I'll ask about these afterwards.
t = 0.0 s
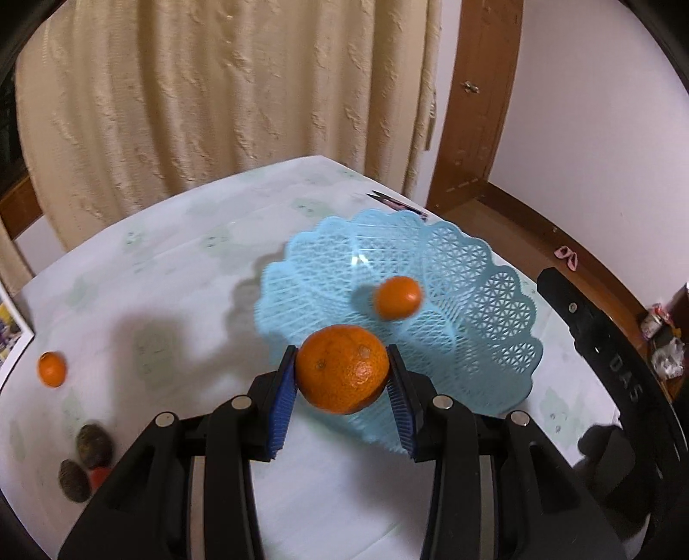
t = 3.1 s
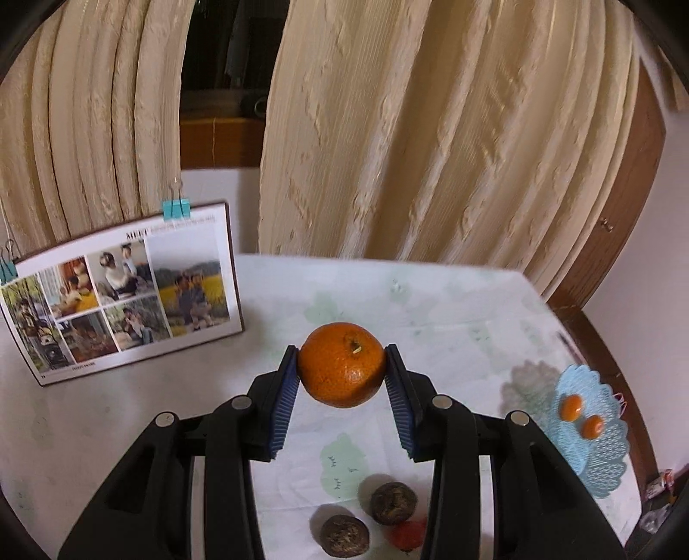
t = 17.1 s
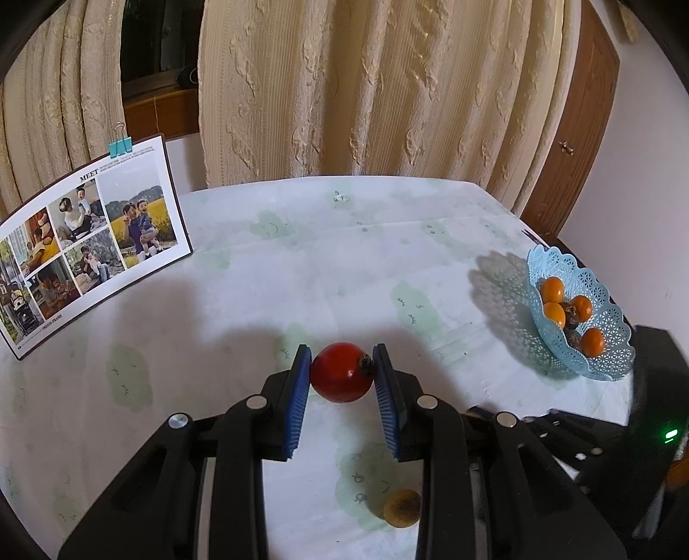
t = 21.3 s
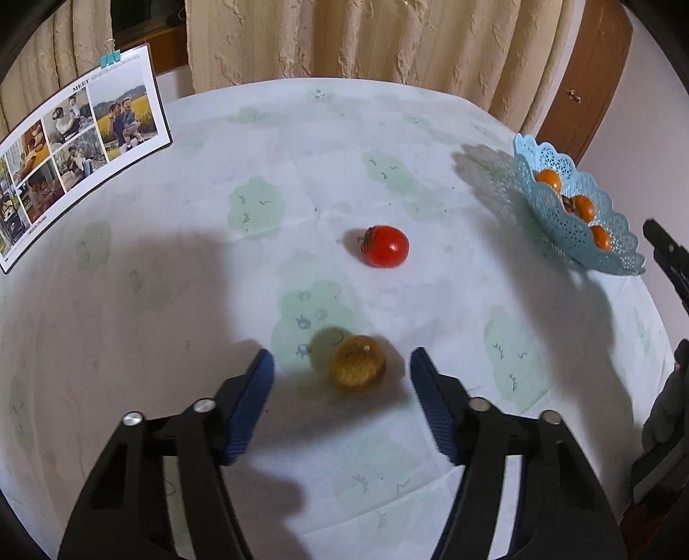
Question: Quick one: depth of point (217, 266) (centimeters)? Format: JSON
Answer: {"result_cm": 15.0}

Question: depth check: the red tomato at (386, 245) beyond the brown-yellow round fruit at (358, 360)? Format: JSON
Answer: {"result": true}

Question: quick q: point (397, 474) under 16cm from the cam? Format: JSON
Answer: {"result": true}

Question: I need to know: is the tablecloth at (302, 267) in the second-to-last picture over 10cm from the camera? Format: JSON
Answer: {"result": true}

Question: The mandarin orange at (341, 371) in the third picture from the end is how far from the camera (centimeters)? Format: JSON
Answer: {"result_cm": 10.0}

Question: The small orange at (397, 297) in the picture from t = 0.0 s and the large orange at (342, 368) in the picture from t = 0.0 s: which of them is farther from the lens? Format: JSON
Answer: {"result": "small orange"}

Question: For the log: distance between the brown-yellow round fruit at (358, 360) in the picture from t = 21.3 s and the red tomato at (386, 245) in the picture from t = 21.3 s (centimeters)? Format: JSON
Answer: {"result_cm": 6.9}

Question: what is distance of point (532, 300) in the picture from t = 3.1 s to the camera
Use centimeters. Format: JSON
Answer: {"result_cm": 45.7}

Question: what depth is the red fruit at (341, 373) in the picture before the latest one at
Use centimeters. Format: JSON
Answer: {"result_cm": 11.4}

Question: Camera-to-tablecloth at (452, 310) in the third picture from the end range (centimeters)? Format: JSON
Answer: {"result_cm": 37.9}

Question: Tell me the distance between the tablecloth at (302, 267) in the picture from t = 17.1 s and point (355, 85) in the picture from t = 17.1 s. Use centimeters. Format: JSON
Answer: {"result_cm": 43.7}

